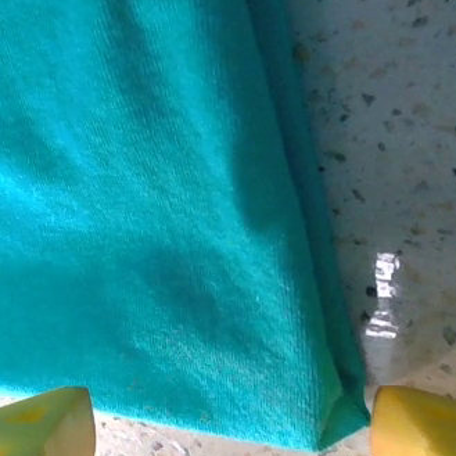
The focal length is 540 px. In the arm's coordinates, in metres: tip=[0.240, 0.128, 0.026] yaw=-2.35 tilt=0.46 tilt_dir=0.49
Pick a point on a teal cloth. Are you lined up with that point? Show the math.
Teal cloth: pixel (50, 183)
Spot straight below the gripper: (250, 388)
Error right in the image: about -0.041 m
Error up in the image: about 0.036 m
Image right, in the arm's axes = (cos(yaw), sin(yaw)) = (cos(-2.35), sin(-2.35)) = (-0.703, -0.711)
Image up, in the arm's axes = (-sin(yaw), cos(yaw)) = (0.711, -0.703)
Move = error right * image right + error up * image up = -0.041 * (-0.703, -0.711) + 0.036 * (0.711, -0.703) = (0.054, 0.004) m
Target = tip + move = (0.240, 0.128) + (0.054, 0.004) = (0.294, 0.132) m
Length of the move = sqrt(0.054^2 + 0.004^2) = 0.054 m
Lined up (within 0.02 m)? 0.054 >= 0.02, so no
